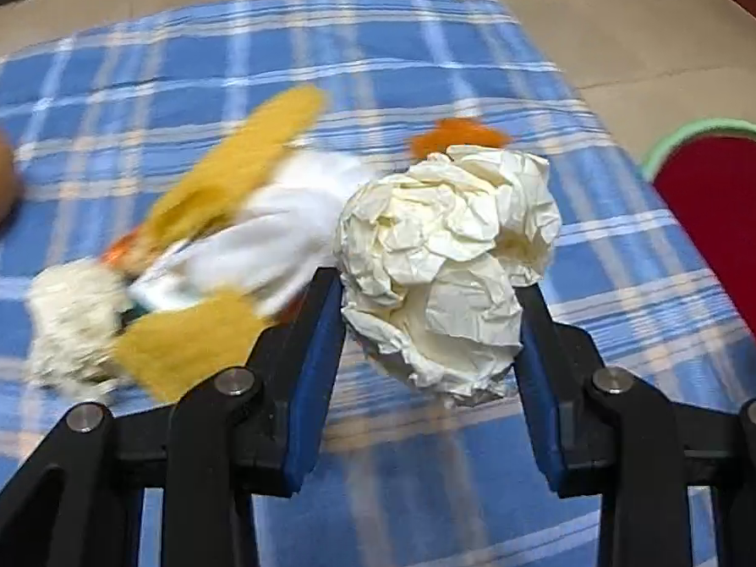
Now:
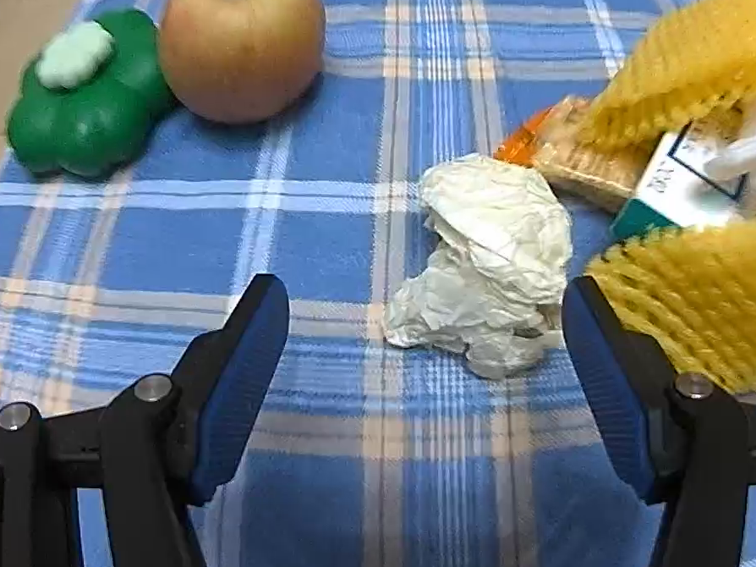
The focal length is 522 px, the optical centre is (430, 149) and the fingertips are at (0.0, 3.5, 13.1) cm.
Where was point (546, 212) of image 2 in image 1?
[99, 299]
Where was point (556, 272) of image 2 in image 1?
[100, 340]
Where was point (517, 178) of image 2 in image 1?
[82, 276]
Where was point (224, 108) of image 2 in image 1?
out of view
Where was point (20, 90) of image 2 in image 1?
out of view
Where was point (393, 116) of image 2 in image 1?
[61, 229]
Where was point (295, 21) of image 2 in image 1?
out of view
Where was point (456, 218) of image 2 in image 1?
[37, 304]
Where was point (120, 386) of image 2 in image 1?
out of view
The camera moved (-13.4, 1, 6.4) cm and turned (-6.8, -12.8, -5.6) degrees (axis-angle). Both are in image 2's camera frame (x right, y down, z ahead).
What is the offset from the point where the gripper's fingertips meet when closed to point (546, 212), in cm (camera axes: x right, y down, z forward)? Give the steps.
Match in image 1: (99, 299)
Lens distortion: too large to triangulate
Depth ≈ 14.7 cm
Right of the camera = (x - centre x) × depth / focal length = (546 - 430) × 14.7 / 522 = 3.3 cm
Down from the camera = (y - centre y) × depth / focal length = (212 - 149) × 14.7 / 522 = 1.8 cm
From the fingertips = (right, down, depth) - fingertips = (3.3, 1.8, 14.7) - (0.0, 3.5, 13.1) = (3.3, -1.7, 1.6) cm
Between the fingers? no
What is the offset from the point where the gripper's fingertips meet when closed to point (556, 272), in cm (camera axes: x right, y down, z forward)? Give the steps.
Match in image 1: (100, 340)
Lens distortion: too large to triangulate
Depth ≈ 13.6 cm
Right of the camera ≈ 3.4 cm
Down from the camera ≈ 3.3 cm
From the fingertips = (right, down, depth) - fingertips = (3.4, 3.3, 13.6) - (0.0, 3.5, 13.1) = (3.4, -0.2, 0.5) cm
Between the fingers? maybe
